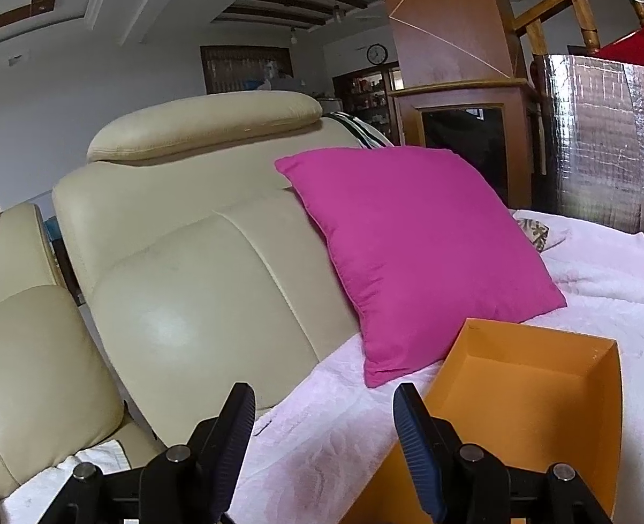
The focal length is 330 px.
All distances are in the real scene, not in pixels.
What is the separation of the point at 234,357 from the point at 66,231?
1.193ft

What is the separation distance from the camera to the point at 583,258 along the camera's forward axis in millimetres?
526

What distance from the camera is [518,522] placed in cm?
17.4

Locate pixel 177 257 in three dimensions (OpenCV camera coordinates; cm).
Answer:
(-19.4, -1.0, 41.5)

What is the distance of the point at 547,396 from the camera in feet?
0.947

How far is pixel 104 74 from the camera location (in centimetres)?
280.0

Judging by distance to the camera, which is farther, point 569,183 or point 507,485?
point 569,183

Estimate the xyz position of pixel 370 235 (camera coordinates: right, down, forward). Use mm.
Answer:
(62, -35, 420)

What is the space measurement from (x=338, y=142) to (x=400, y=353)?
583 millimetres

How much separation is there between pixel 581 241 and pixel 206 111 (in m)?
0.793

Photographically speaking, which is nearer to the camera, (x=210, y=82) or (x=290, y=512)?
(x=290, y=512)

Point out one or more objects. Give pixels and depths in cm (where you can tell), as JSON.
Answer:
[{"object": "cream leather sofa", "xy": [193, 281], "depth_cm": 40.4}, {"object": "orange box", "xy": [610, 366]}]

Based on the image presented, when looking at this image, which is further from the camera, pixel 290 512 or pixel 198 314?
pixel 198 314

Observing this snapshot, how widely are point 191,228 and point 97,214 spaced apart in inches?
6.75

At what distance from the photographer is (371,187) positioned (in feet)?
1.509

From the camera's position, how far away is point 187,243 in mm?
434

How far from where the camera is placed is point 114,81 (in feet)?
9.579

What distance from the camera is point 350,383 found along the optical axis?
397 mm
